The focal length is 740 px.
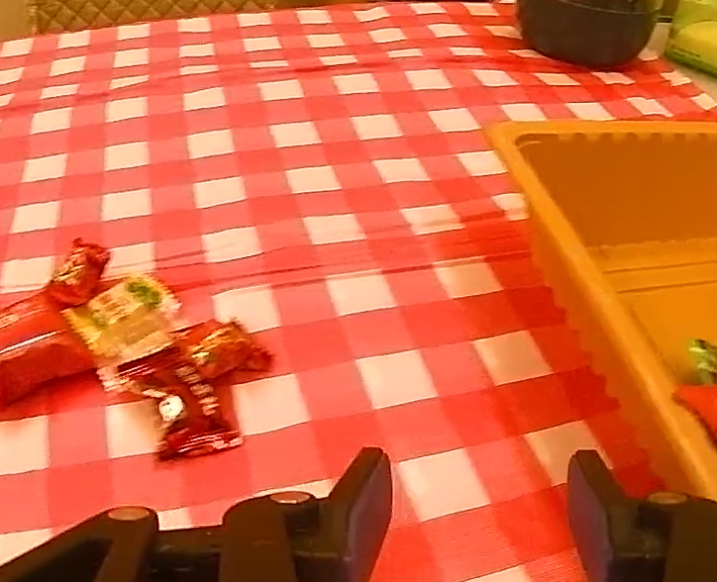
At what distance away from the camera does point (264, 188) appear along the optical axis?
1.393 ft

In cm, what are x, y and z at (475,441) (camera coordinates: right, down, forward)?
(4.6, 6.1, 29.0)

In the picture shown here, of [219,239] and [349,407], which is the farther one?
[219,239]

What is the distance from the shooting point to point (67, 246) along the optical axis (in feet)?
1.236

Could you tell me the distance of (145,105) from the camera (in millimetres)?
493

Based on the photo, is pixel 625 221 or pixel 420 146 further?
pixel 420 146

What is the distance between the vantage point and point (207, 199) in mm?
415

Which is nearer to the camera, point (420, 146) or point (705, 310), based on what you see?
point (705, 310)

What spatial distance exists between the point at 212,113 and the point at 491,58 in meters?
0.239

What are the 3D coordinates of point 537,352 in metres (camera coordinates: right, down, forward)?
(0.081, 0.028, 0.330)

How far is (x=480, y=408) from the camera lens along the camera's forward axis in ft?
0.997

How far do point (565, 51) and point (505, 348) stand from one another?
35.3cm

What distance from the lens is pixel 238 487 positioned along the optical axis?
27.2 cm

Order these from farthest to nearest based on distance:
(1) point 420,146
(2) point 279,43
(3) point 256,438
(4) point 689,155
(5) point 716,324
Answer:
1. (2) point 279,43
2. (1) point 420,146
3. (4) point 689,155
4. (5) point 716,324
5. (3) point 256,438

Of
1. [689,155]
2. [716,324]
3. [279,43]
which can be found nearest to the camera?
[716,324]

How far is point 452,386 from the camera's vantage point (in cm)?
31.3

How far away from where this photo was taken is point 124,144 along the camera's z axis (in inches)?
18.10

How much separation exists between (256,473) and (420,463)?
0.209ft

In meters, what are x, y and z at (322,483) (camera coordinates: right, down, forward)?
(-0.015, 0.073, 0.275)

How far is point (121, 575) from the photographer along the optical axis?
0.082 meters

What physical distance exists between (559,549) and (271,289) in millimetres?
181

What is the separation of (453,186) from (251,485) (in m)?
0.231

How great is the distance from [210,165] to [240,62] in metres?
0.163
